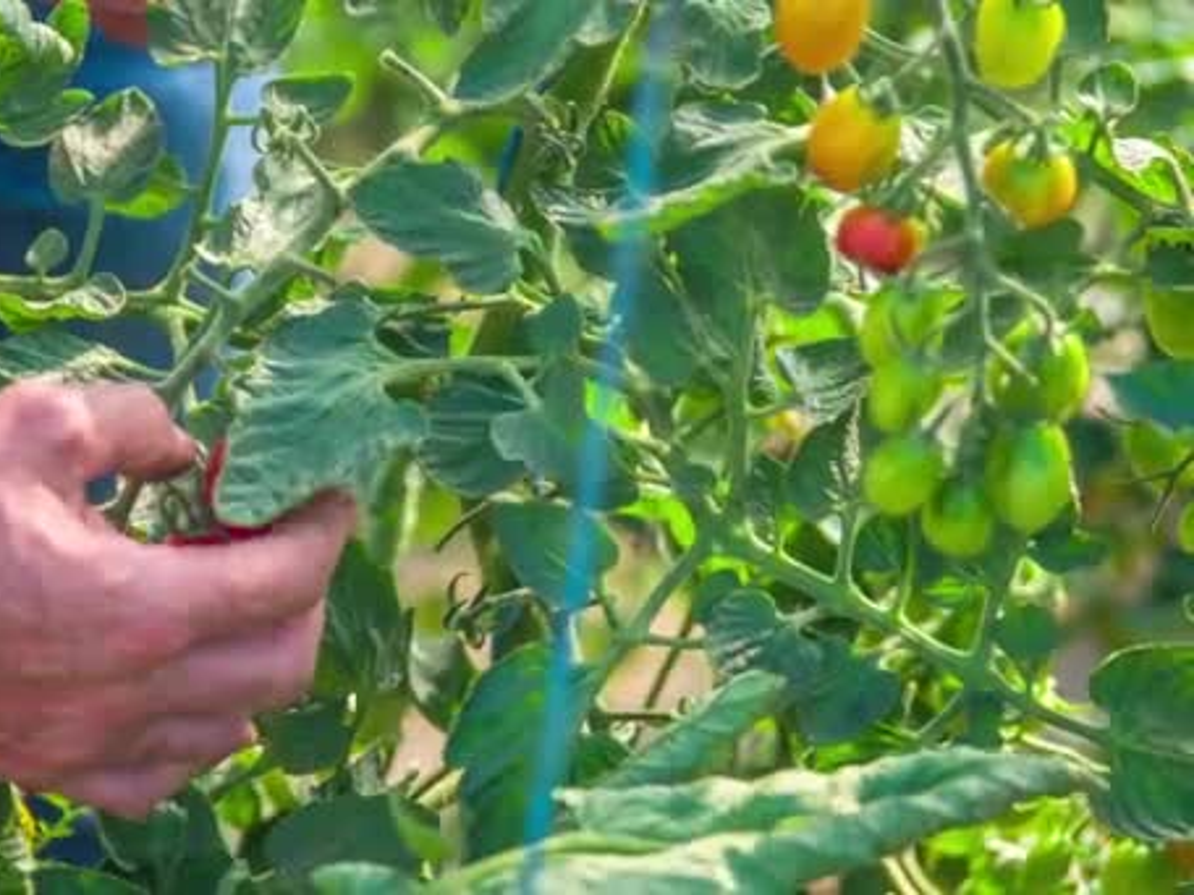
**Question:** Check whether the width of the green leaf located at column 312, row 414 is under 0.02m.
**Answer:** no

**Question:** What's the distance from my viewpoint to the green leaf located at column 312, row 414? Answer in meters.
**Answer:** Around 1.3m.

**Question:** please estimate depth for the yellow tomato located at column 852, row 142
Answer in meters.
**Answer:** Its depth is about 1.2m.

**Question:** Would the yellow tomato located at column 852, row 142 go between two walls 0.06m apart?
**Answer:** yes

